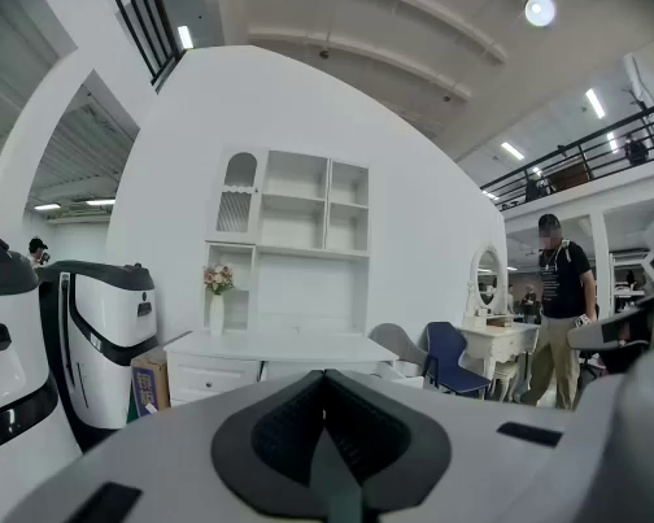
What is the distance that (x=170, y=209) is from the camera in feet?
3.847

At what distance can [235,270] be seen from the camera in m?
1.267

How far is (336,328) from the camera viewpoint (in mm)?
1301

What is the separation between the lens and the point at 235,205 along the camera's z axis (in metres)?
1.067

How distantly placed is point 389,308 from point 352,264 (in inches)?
18.25

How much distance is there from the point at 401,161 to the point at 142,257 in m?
2.261

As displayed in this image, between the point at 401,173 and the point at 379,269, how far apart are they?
912 mm

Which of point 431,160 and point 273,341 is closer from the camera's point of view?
point 273,341

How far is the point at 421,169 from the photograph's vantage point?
5.650 ft

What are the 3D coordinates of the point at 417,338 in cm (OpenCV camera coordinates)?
(76.8, 63.9, 150.5)

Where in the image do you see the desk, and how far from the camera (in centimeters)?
[277, 348], 80.2 centimeters

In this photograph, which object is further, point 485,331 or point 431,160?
point 431,160

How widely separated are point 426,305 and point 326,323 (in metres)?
0.888

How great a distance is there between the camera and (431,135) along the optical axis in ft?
12.728

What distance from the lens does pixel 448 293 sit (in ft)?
5.364

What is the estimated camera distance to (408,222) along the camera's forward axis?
160.4 centimetres

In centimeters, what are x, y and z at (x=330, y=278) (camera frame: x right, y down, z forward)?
(2.3, 12.1, 140.1)

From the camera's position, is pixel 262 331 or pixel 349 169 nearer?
pixel 262 331
